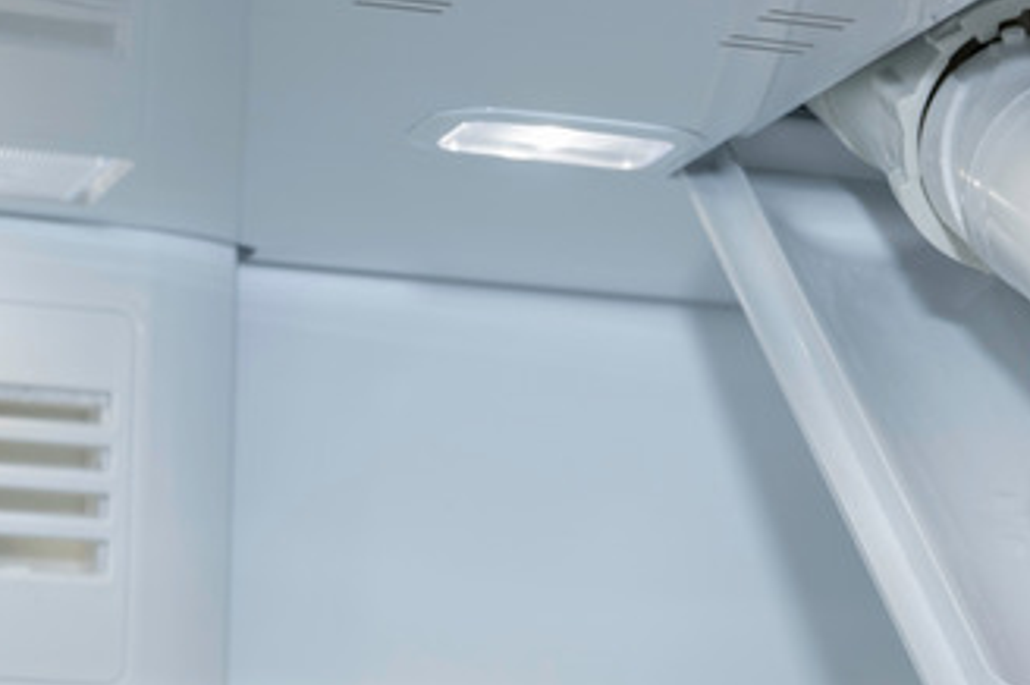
Can you tell how far the louvered vent slot at (32,479) is from the camera?
1) 9 feet
2) 5 feet
3) 2 feet

2

distance from camera to the spot at pixel (142,564)?
1) 3 feet
2) 15 feet
3) 8 feet
4) 5 feet

4

camera to the spot at pixel (532,303) distance pls
1) 11 feet
2) 5 feet
3) 2 feet
4) 22 feet

2

Give me the range from the camera to the spot at pixel (362,322).
1) 5 feet
2) 7 feet

1

depth of the spot at pixel (566,494)
1) 10 feet
2) 3 feet
3) 5 feet

3

